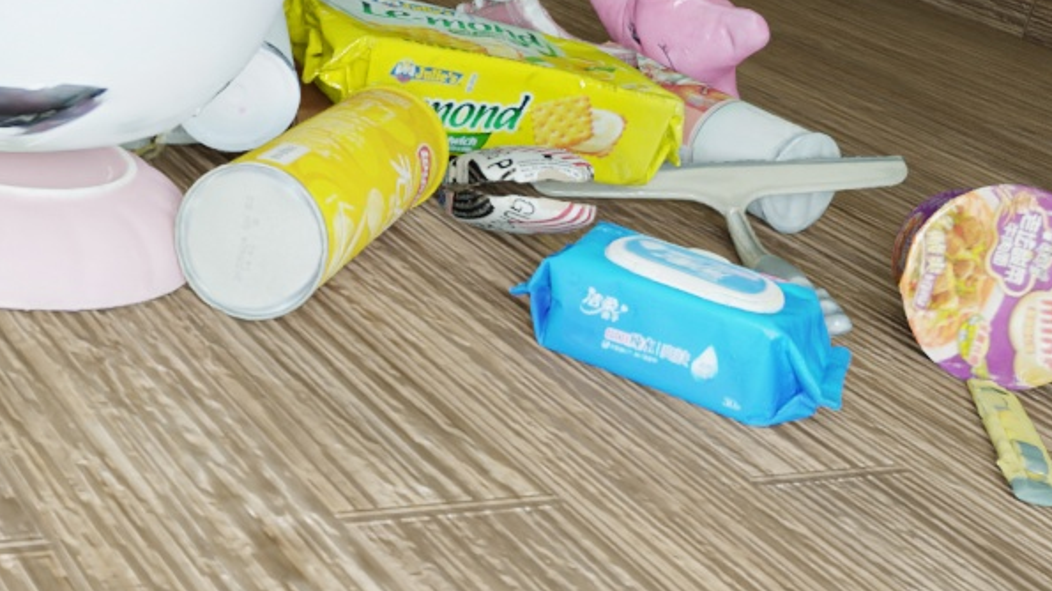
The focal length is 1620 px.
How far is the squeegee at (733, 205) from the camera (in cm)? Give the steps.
Edges: (537, 181), (847, 331)
Actual size across the line of sight ≈ 19.7 cm
Apparent size = √((847 − 537)² + (331 − 181)²) = 344 px
Depth = focal length × actual size / apparent size = 1620 × 19.7 / 344 = 92.8 cm
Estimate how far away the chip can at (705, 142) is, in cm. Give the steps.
Edges: (599, 46), (840, 151)
Actual size across the line of sight ≈ 18.7 cm
Apparent size = √((840 − 599)² + (151 − 46)²) = 263 px
Depth = focal length × actual size / apparent size = 1620 × 18.7 / 263 = 115.2 cm
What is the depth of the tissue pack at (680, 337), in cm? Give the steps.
Edges: (513, 285), (841, 401)
Actual size across the line of sight ≈ 16.4 cm
Apparent size = √((841 − 513)² + (401 − 285)²) = 348 px
Depth = focal length × actual size / apparent size = 1620 × 16.4 / 348 = 76.3 cm
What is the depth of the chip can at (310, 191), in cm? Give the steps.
Edges: (184, 277), (446, 136)
Actual size across the line of sight ≈ 14.4 cm
Apparent size = √((446 − 184)² + (277 − 136)²) = 298 px
Depth = focal length × actual size / apparent size = 1620 × 14.4 / 298 = 78.3 cm
